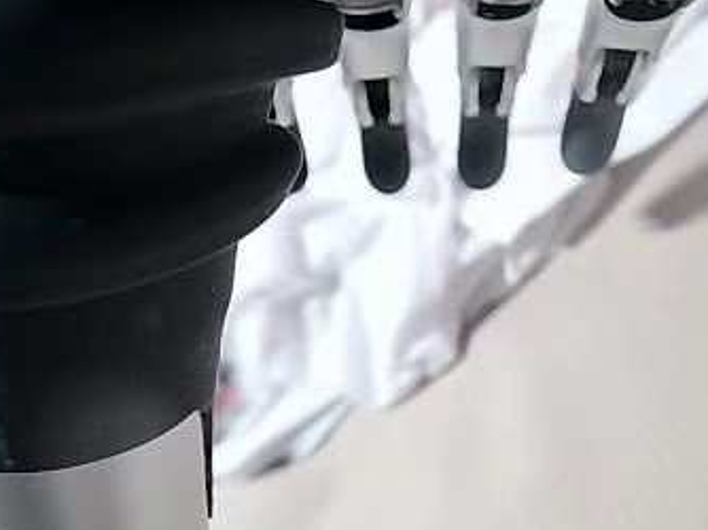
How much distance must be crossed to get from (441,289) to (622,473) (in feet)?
0.339

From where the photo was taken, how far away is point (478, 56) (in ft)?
0.497

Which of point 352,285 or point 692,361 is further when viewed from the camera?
point 352,285

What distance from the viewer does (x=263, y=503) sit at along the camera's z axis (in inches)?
11.47

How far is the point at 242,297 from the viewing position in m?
0.329

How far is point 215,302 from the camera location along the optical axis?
0.072 meters

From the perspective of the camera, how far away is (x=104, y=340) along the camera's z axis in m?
0.062

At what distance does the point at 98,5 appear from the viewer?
0.166 feet

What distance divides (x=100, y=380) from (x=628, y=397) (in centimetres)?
16.7

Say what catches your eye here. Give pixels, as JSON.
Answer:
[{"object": "white cloth", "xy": [350, 297]}]

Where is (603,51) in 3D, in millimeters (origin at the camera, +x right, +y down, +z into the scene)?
(52, -44, 143)

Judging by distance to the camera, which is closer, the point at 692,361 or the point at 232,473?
the point at 692,361

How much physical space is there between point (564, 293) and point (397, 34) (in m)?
0.119

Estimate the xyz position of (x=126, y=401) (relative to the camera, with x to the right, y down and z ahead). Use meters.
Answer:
(-0.022, 0.014, 0.066)

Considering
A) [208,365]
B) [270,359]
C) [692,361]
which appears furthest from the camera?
[270,359]

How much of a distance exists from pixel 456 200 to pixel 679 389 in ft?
0.392

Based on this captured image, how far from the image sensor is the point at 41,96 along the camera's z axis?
0.050m

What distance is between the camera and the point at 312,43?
6.9 centimetres
